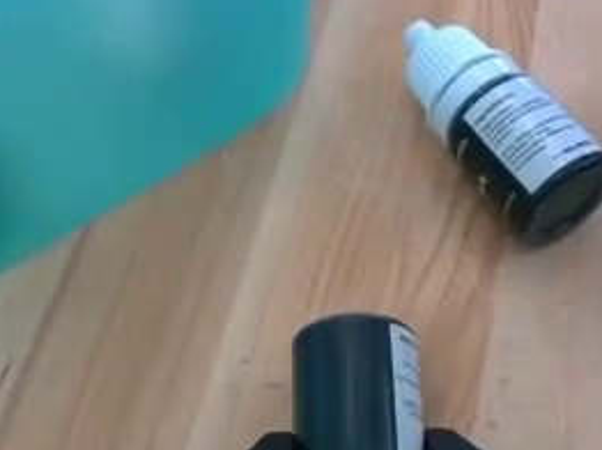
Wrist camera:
Quick check: width of the small bottle seen at (x=545, y=171) in mm?
18 millimeters
